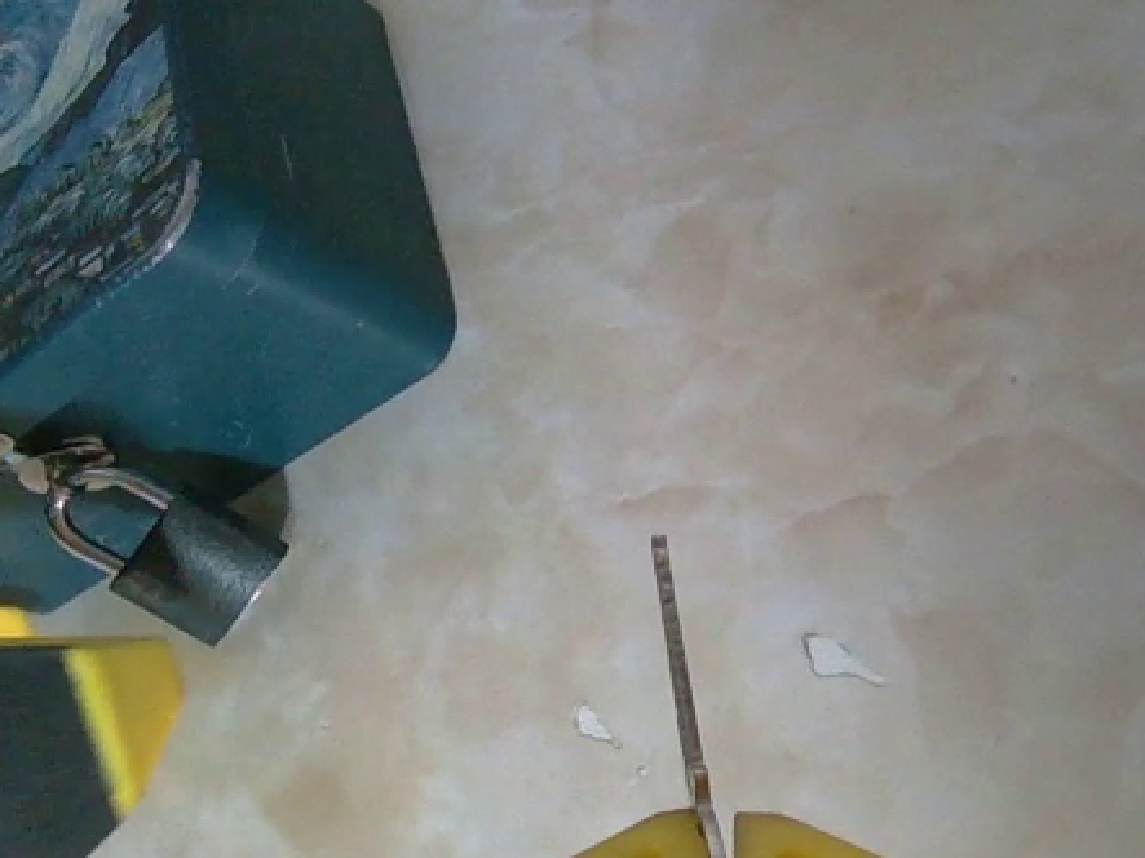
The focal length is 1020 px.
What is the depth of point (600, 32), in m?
0.243
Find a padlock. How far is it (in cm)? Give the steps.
Pixel: (202, 564)
Opposite edges: (52, 482), (254, 598)
Size in pixels = sqrt((254 - 52)^2 + (598 - 482)^2) = 233 px
Physical size: about 4.7 cm
Distance = focal length * physical size / size in pixels = 1020 * 4.7 / 233 = 20.6 cm
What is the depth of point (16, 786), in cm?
17.6
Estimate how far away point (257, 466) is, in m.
0.255
